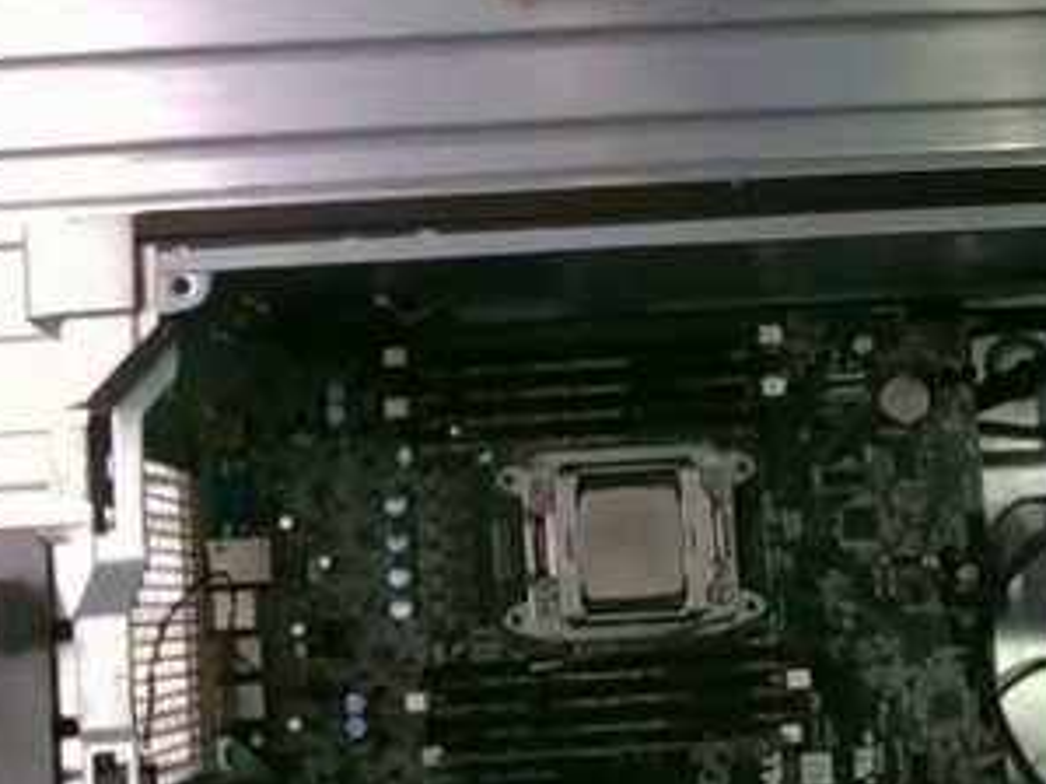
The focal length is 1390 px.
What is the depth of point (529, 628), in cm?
55.1
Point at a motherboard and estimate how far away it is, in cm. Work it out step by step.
Position in the image: (603, 684)
Endpoints: (239, 741), (975, 644)
Apparent span = √((975 - 239)² + (741 - 644)²) = 742 px
True span ≈ 29.2 cm
Distance = focal length · true span / apparent span = 1390 · 29.2 / 742 = 54.7 cm
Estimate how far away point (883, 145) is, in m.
0.592
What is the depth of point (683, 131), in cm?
59.0
